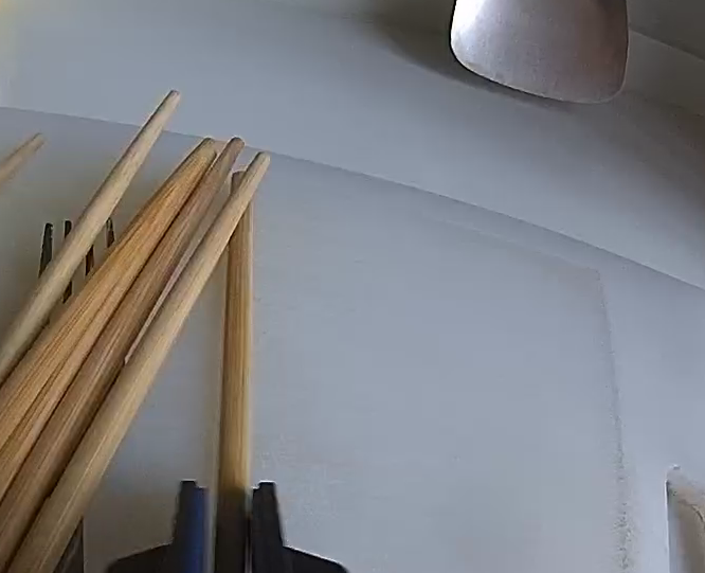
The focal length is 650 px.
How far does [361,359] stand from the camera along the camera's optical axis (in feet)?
0.533

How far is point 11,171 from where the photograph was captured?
0.644 feet

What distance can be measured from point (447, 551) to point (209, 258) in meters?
0.085

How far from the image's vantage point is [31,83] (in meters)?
0.265

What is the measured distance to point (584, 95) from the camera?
1.045 ft

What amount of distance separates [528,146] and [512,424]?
169 millimetres

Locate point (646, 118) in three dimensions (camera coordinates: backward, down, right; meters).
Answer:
(-0.356, -0.103, 0.179)

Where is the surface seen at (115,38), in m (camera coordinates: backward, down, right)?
(-0.311, -0.134, -0.118)

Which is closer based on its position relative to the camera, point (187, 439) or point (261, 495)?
point (261, 495)

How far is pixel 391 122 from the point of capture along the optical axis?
0.916 feet

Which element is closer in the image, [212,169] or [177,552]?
[177,552]

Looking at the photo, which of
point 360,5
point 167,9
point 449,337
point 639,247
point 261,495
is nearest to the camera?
point 261,495

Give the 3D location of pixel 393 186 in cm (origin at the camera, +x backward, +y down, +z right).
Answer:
(-22.3, -3.4, 1.5)

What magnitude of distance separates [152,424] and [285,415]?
30 mm

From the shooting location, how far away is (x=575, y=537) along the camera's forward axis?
0.450 ft

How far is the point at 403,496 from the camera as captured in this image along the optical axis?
0.136 metres

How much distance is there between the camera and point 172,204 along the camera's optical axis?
0.526ft

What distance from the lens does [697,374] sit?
0.187 metres

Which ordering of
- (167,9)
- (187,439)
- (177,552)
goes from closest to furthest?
(177,552) → (187,439) → (167,9)

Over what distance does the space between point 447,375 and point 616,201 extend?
0.505ft

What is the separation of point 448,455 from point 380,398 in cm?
2.1

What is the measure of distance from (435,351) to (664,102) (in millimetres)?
322

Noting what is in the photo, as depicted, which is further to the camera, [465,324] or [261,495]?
[465,324]
